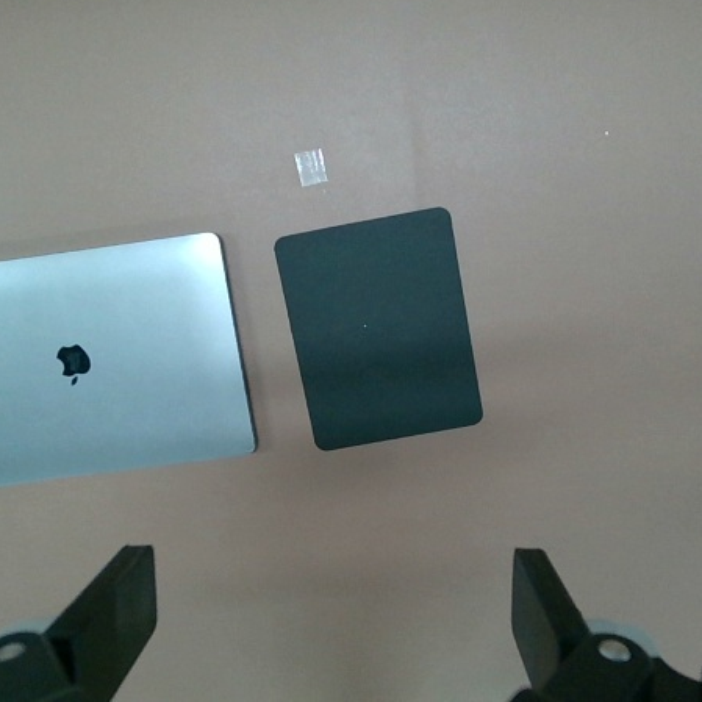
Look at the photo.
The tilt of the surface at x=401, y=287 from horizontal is 0°.
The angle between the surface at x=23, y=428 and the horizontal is 1°.
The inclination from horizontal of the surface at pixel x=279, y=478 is 0°.
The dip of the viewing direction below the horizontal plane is 78°.
